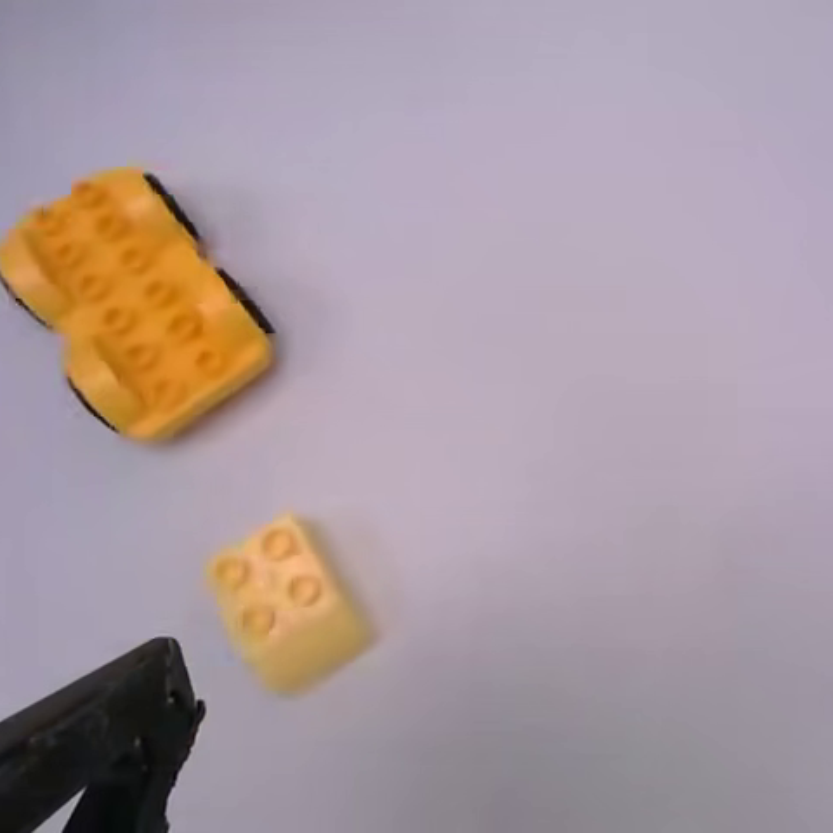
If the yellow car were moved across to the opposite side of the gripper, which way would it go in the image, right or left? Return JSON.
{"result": "right"}
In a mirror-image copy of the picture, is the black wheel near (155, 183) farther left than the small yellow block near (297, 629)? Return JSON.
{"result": "no"}
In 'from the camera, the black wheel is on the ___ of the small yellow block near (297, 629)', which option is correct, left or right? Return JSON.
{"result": "left"}
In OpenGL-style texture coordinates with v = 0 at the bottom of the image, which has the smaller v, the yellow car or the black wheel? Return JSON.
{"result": "the yellow car"}
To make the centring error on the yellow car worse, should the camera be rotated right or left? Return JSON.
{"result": "right"}
